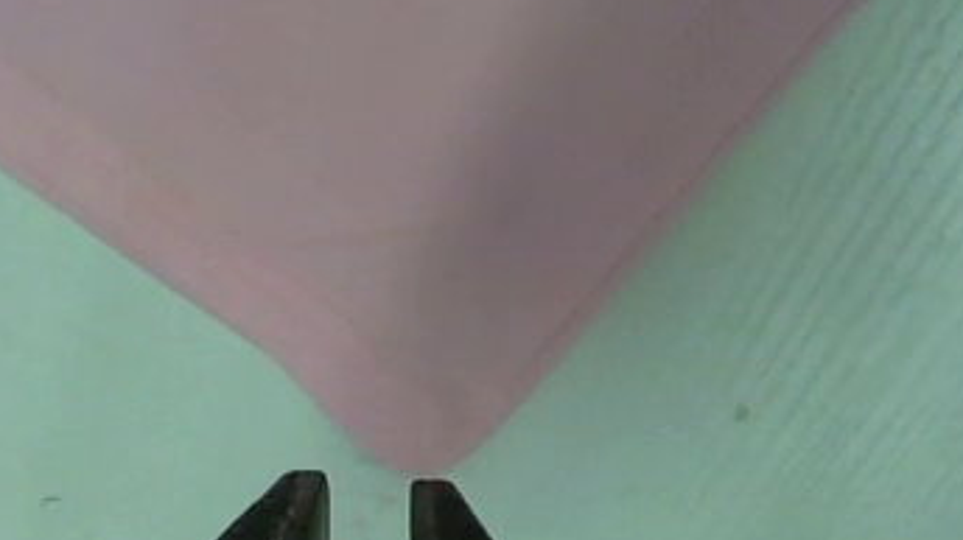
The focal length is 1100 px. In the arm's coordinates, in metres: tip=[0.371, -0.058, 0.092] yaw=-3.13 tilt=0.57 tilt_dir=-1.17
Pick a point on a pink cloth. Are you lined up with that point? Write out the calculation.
Pink cloth: at (373, 1)
Going straight down, the gripper lands at: (469, 333)
Gap right in the image ≈ -0.018 m
Gap up in the image ≈ 0.062 m
Image right, in the arm's axes = (cos(yaw), sin(yaw)) = (cos(-3.13), sin(-3.13)) = (-1.000, -0.012)
Image up, in the arm's axes = (-sin(yaw), cos(yaw)) = (0.012, -1.000)
Move = gap right × image right + gap up × image up = -0.018 × (-1.000, -0.012) + 0.062 × (0.012, -1.000) = (0.019, -0.062) m
Target = tip + move = (0.371, -0.058) + (0.019, -0.062) = (0.390, -0.120) m
Length of the move = √(0.019² + (-0.062)²) = 0.065 m
Lined up (within 0.02 m)? 0.065 ≥ 0.02, so no
